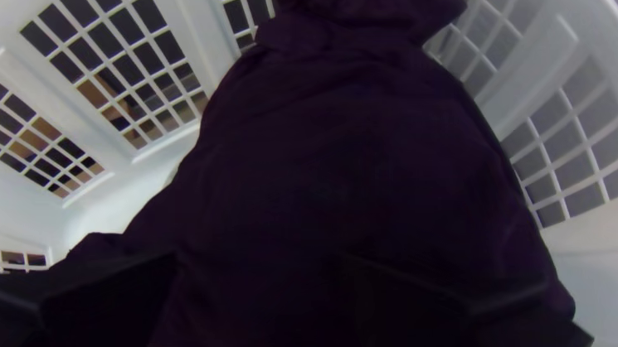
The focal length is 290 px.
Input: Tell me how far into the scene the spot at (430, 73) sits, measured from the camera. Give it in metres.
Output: Roughly 0.170 metres.
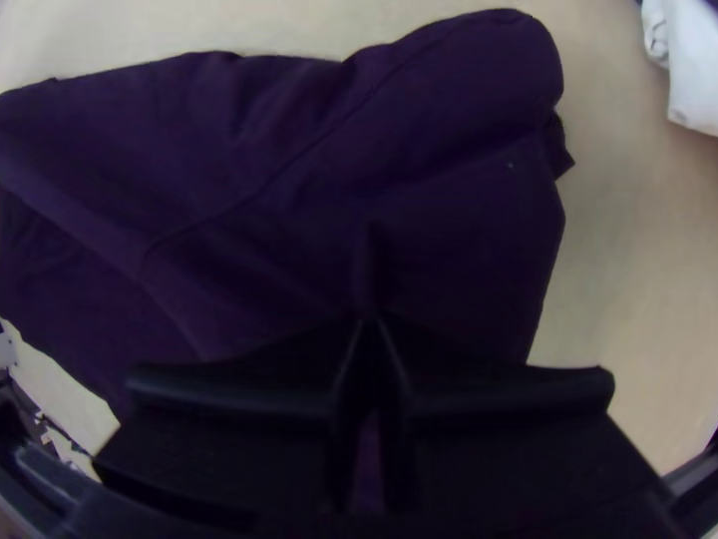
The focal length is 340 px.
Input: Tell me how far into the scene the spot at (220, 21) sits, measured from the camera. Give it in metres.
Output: Roughly 0.181 metres.
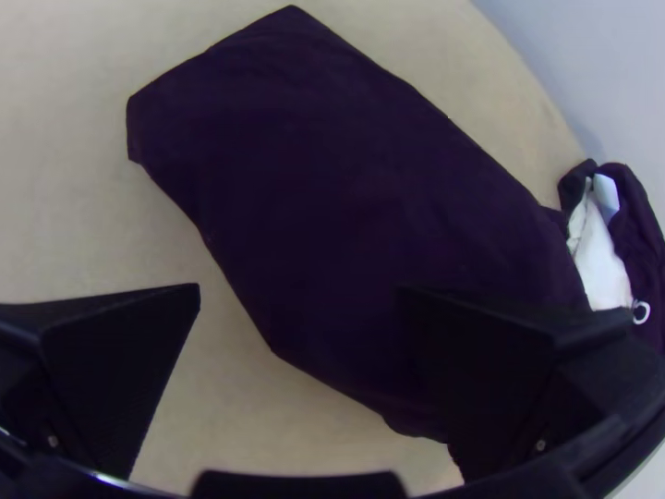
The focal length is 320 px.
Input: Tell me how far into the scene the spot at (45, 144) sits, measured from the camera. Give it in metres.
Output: Roughly 0.137 metres.
